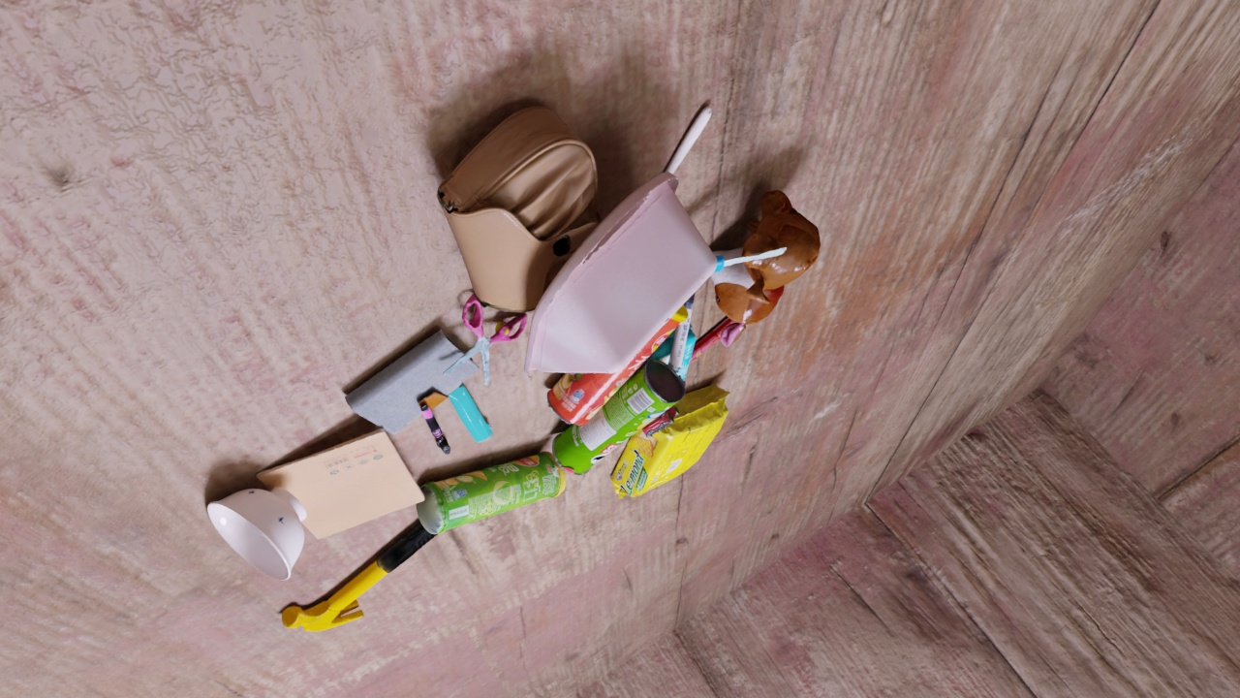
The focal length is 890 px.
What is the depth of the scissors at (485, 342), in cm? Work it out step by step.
Opposite edges: (475, 295), (447, 372)
Real size across the view ~ 9.3 cm
Size in pixels = sqrt((475 - 447)**2 + (372 - 295)**2) = 82 px
Depth = focal length * real size / size in pixels = 890 * 9.3 / 82 = 100.9 cm
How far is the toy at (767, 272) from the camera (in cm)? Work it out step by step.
Opposite edges: (797, 212), (731, 321)
Real size across the view ~ 16.6 cm
Size in pixels = sqrt((797 - 731)**2 + (321 - 212)**2) = 127 px
Depth = focal length * real size / size in pixels = 890 * 16.6 / 127 = 116.3 cm
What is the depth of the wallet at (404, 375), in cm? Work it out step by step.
Opposite edges: (364, 419), (460, 349)
Real size across the view ~ 13.4 cm
Size in pixels = sqrt((460 - 364)**2 + (419 - 349)**2) = 119 px
Depth = focal length * real size / size in pixels = 890 * 13.4 / 119 = 100.2 cm
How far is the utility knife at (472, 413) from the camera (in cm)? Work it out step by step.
Opposite edges: (454, 389), (486, 440)
Real size across the view ~ 7.6 cm
Size in pixels = sqrt((486 - 454)**2 + (440 - 389)**2) = 60 px
Depth = focal length * real size / size in pixels = 890 * 7.6 / 60 = 112.7 cm
